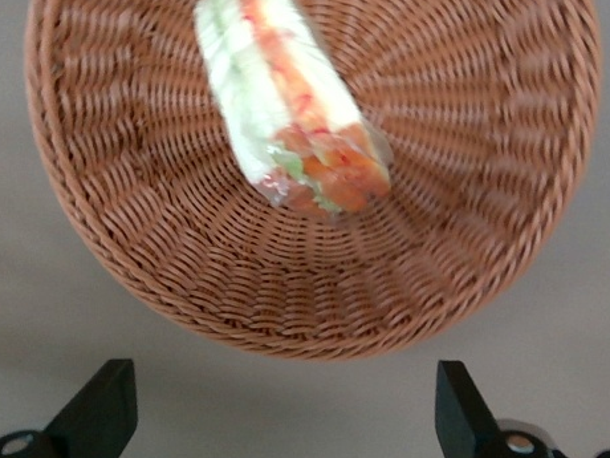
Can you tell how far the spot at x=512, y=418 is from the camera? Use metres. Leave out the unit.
0.368
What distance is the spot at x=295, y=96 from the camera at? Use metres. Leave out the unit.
0.204
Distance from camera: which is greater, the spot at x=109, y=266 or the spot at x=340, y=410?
spot at x=340, y=410
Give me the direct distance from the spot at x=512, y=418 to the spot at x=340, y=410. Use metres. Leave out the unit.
0.124
